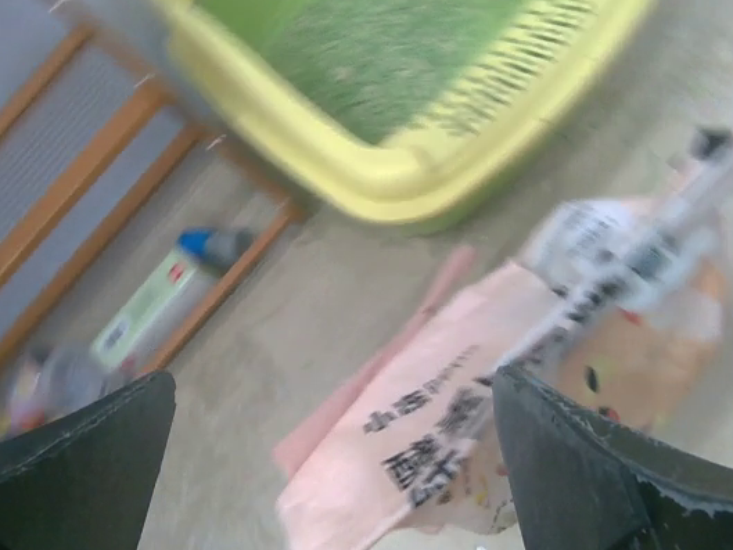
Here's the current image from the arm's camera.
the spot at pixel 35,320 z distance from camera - 54.5 centimetres
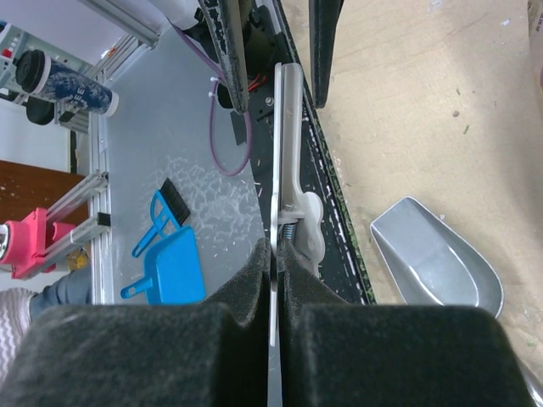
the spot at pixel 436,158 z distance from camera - 35.9 centimetres
